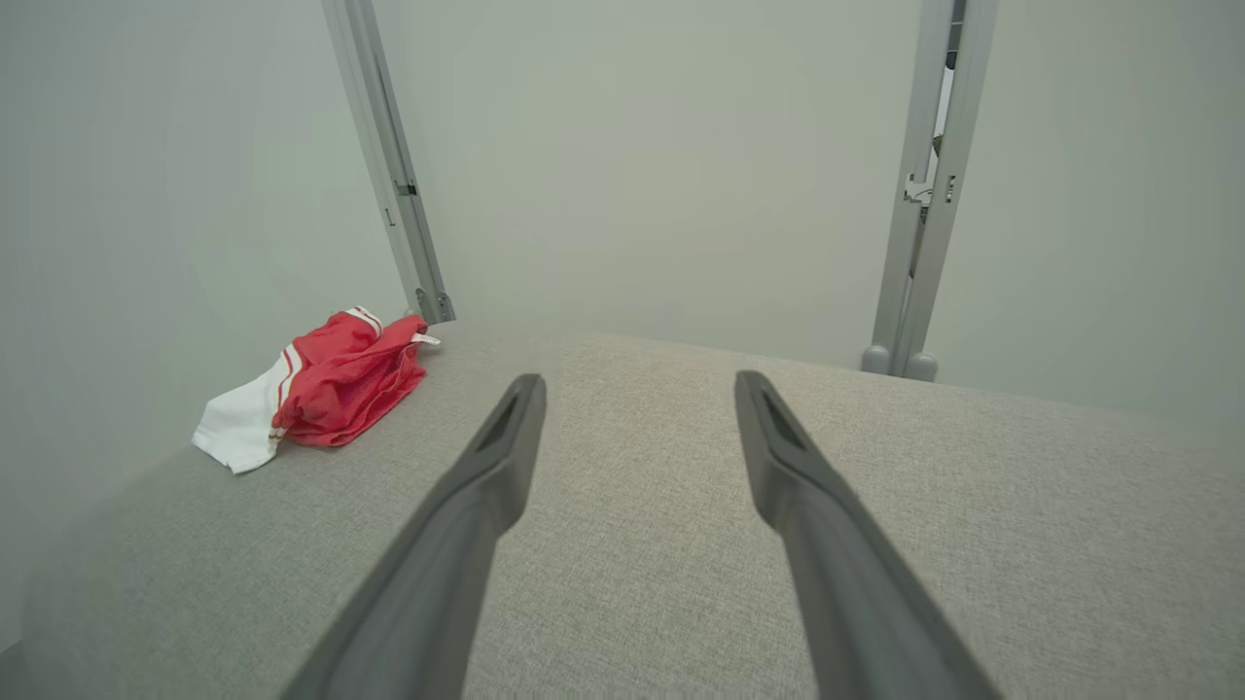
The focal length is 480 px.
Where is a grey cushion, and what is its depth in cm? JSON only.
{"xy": [1056, 511], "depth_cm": 28.1}
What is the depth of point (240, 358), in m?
0.779
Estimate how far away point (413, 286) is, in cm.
111.6
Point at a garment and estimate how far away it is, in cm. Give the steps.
Location: (343, 375)
Edge pixels: (222, 463), (420, 319)
Apparent span = sqrt((420 - 222)^2 + (463 - 319)^2) = 245 px
True span: about 23.7 cm
Distance from the camera = focal length * true span / apparent span = 480 * 23.7 / 245 = 46.4 cm
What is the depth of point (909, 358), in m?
0.749
